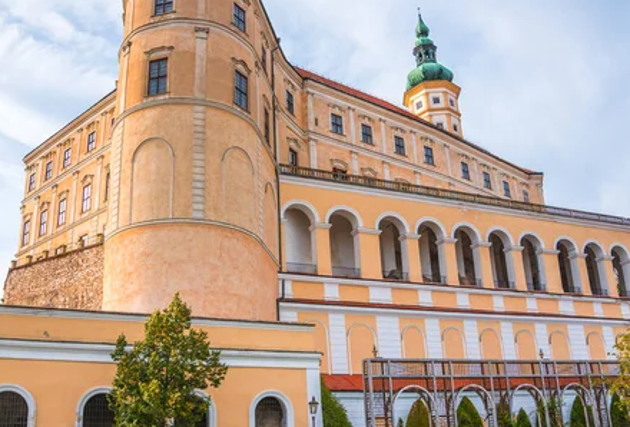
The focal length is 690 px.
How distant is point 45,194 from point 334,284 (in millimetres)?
30365

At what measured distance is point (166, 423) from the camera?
2026 cm

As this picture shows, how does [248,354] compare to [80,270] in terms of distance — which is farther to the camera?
[80,270]

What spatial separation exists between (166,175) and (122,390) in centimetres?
1055

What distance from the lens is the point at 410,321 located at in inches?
1339

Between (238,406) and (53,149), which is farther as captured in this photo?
(53,149)

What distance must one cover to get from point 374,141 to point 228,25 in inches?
808

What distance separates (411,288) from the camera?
35.4 metres

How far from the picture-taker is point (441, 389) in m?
27.4

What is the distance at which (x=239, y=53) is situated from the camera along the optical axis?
31533 mm

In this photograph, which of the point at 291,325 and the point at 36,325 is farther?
the point at 291,325

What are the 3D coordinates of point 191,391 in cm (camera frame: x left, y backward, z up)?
(358, -1983, -514)

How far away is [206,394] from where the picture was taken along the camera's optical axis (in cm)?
2209

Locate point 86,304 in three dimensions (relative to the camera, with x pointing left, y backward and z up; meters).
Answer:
(11.30, -33.82, -4.50)

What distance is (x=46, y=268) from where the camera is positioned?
124 feet

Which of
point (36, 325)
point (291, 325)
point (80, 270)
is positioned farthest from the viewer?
point (80, 270)

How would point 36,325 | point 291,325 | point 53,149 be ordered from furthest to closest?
point 53,149 > point 291,325 > point 36,325

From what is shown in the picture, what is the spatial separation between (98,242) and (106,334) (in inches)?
544

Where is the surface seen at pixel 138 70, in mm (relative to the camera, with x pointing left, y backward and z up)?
(7741, -29996, 6235)

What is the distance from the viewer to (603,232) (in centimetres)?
4551

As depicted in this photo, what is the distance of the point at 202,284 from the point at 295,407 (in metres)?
5.98

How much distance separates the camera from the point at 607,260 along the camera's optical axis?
147ft

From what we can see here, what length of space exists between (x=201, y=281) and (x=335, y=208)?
10.8 m
